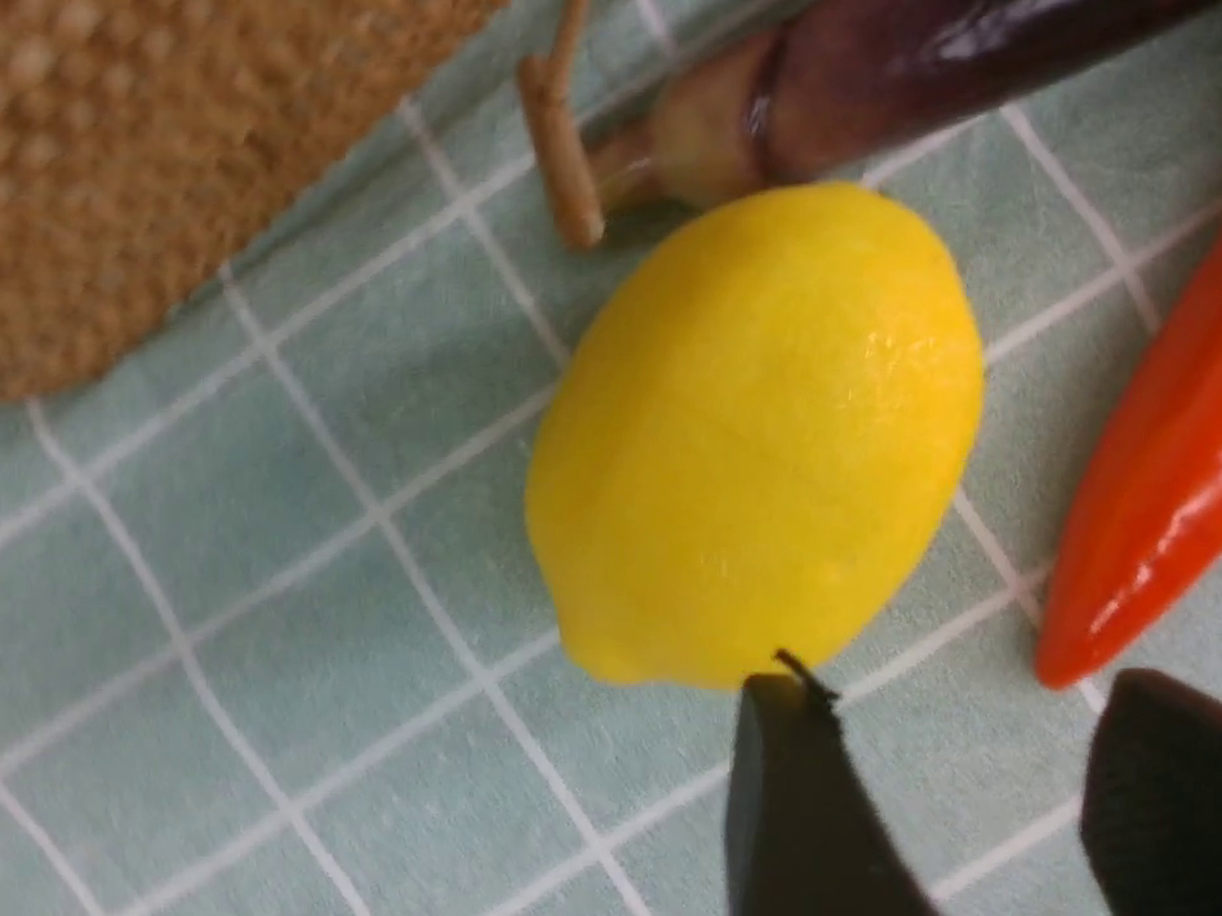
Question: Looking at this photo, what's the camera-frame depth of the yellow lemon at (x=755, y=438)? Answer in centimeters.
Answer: 16.1 centimeters

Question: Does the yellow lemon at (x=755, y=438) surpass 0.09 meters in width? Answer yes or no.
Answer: no

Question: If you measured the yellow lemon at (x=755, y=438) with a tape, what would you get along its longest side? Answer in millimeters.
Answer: 83 millimeters

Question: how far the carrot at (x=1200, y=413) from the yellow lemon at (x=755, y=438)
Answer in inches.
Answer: 3.5 inches

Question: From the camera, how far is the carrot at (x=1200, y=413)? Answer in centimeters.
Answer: 19.6 centimeters

